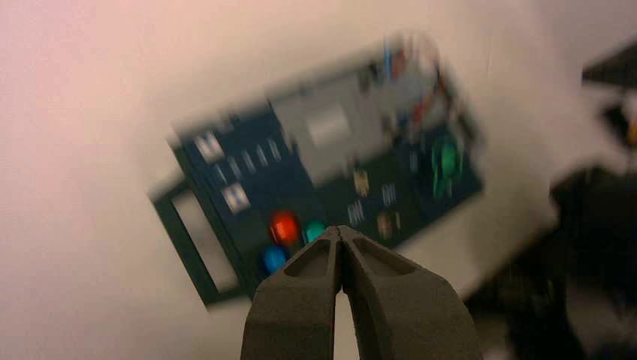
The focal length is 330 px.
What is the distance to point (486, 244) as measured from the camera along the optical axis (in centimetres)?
50.4

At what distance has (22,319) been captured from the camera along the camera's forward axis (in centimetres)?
33.1

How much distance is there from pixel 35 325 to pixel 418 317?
0.42 m

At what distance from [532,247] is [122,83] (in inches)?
25.35

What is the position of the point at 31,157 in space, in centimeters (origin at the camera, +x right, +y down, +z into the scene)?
(-32.8, -2.8, 36.9)

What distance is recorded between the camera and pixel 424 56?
1.854 feet

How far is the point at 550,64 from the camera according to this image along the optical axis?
0.65 meters

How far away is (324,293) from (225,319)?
34.8cm

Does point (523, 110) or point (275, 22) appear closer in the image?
point (275, 22)

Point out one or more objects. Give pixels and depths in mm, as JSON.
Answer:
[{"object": "box", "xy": [324, 158], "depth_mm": 370}]

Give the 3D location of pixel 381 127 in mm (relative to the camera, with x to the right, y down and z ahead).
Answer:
(79, -66, 403)

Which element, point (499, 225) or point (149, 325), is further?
point (499, 225)

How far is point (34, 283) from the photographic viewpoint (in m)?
0.34

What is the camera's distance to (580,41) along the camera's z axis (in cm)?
69.5

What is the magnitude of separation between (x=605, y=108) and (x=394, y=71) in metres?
0.53

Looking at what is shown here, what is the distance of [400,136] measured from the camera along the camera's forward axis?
16.05 inches

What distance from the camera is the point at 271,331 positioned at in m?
0.07

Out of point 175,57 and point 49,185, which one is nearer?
point 49,185
